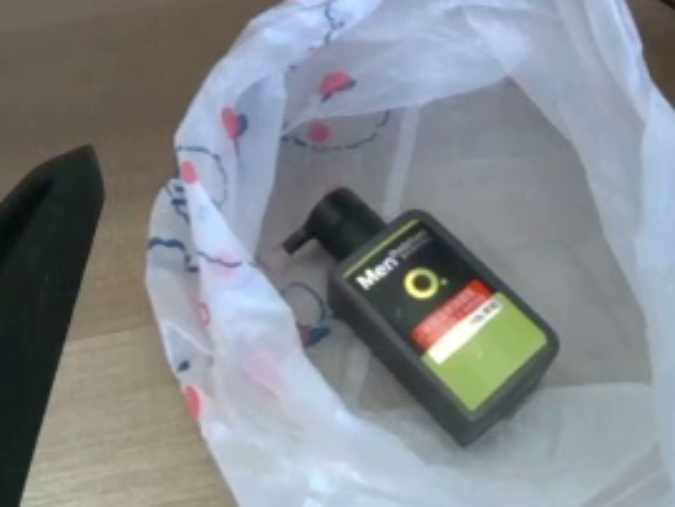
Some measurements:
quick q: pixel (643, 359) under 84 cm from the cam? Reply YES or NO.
YES.
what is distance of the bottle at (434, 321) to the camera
The distance from the camera to the bottle at (434, 321) is 36.8 cm.
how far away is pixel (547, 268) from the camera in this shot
Along the camera's viewing axis, pixel (547, 268) is 42.1 cm out.
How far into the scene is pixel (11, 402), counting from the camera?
Pixel (11, 402) is at a depth of 9.4 cm.
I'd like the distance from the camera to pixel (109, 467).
From the viewpoint of this photo, pixel (109, 467) is 37.6 cm away.
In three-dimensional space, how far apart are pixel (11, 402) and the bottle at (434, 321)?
Pixel (11, 402) and the bottle at (434, 321) are 28.6 cm apart.
